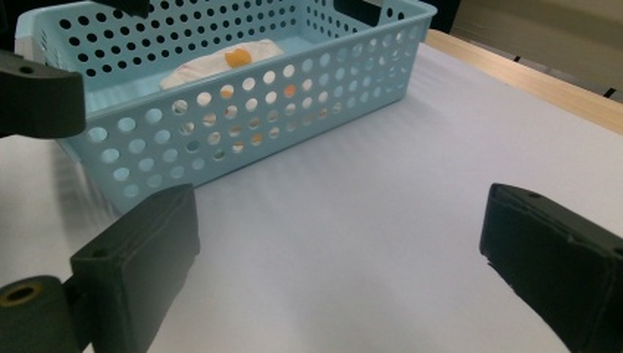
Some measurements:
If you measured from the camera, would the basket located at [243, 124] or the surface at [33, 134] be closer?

surface at [33, 134]

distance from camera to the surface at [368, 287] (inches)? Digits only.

7.2

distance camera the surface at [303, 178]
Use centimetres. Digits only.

24.3

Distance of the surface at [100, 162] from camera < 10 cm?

no

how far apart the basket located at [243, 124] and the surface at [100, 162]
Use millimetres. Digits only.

88

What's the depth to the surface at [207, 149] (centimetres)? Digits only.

21.7

